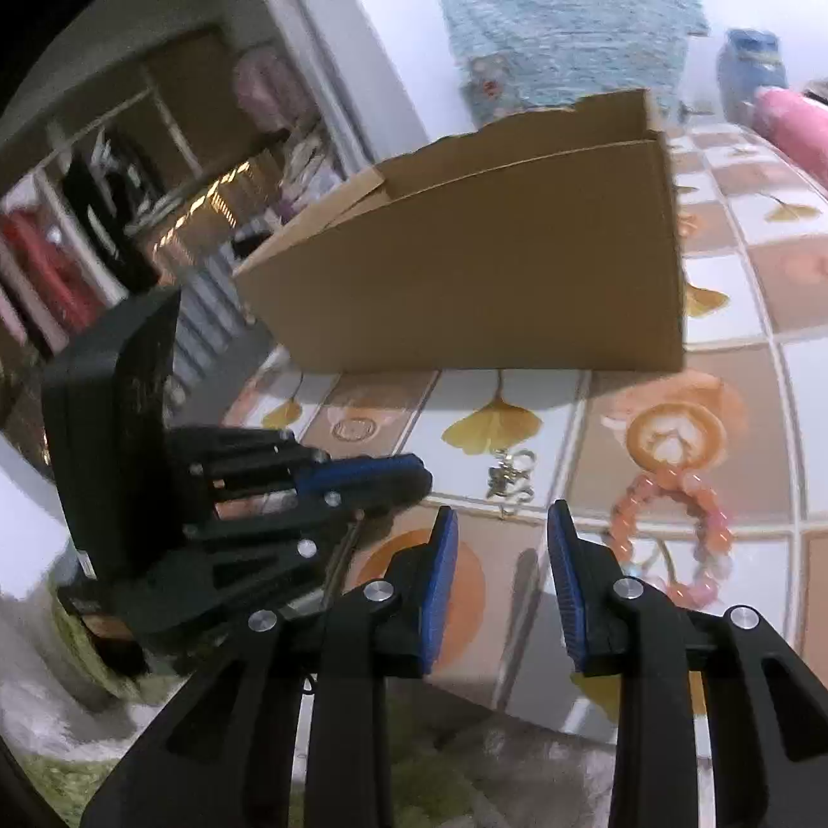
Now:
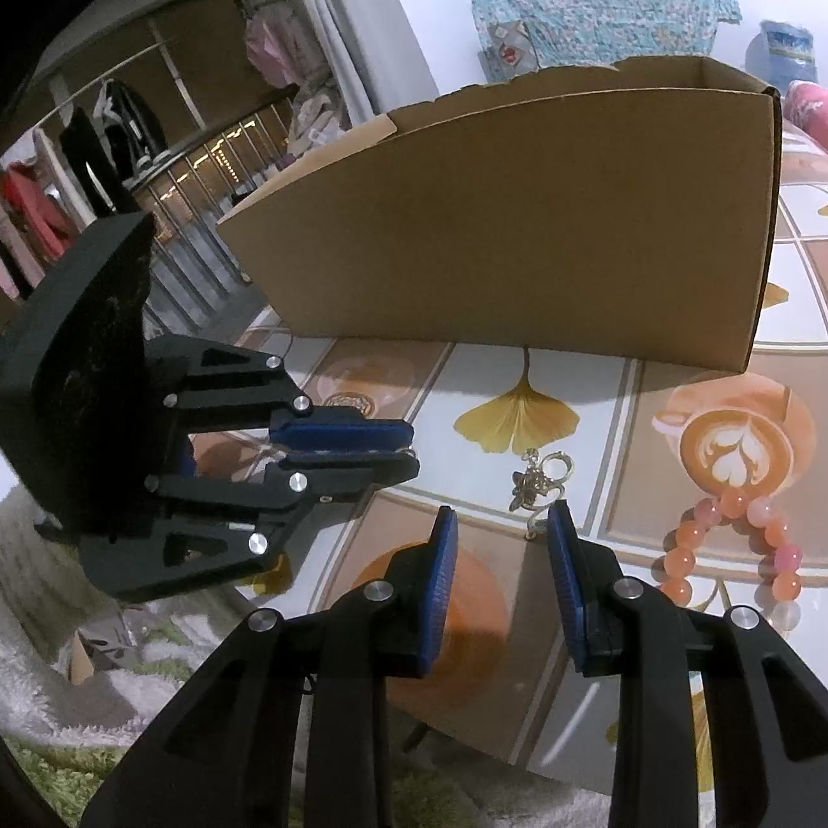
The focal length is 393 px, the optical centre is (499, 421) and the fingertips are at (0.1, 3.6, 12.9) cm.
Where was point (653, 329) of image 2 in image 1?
[600, 344]
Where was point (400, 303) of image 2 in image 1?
[392, 338]
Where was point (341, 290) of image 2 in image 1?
[342, 331]
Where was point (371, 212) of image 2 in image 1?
[361, 264]
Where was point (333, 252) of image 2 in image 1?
[333, 298]
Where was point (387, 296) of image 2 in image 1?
[380, 333]
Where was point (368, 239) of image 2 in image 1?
[361, 286]
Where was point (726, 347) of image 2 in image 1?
[662, 351]
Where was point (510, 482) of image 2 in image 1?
[487, 476]
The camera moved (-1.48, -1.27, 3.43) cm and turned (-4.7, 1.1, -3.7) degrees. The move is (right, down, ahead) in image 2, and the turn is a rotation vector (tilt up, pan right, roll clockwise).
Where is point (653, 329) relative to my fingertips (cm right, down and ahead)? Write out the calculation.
Same point in image 1: (600, 344)
Lens distortion: too large to triangulate
Depth by eye: about 14.4 cm
Right of the camera: about 6.1 cm
Down from the camera: about -3.6 cm
From the fingertips = (right, down, depth) - fingertips = (6.1, -3.6, 14.4) - (0.1, 3.6, 12.9) = (6.0, -7.2, 1.5) cm
If I closed now, would that point be between the fingertips? no
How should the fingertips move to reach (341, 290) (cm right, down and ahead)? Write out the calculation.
Same point in image 1: (342, 331)
Lens distortion: too large to triangulate
Depth by eye: about 19.8 cm
Right of the camera: about -8.8 cm
Down from the camera: about -7.3 cm
From the fingertips = (right, down, depth) - fingertips = (-8.8, -7.3, 19.8) - (0.1, 3.6, 12.9) = (-8.9, -10.9, 6.9) cm
If I closed now, would that point be between the fingertips? no
